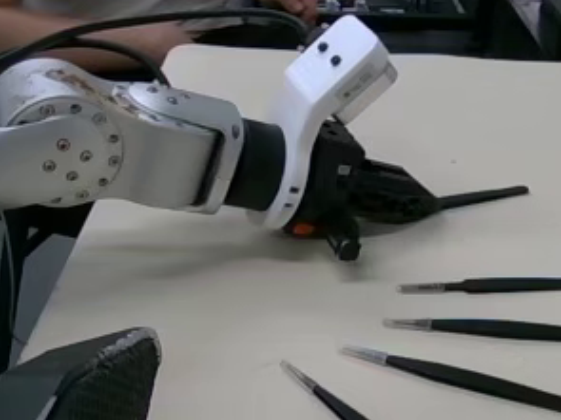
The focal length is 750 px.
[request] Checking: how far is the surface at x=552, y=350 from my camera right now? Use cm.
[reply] 35.8 centimetres
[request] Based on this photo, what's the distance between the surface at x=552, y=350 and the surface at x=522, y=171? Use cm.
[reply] 18.0 centimetres
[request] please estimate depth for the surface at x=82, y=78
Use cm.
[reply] 35.9 centimetres
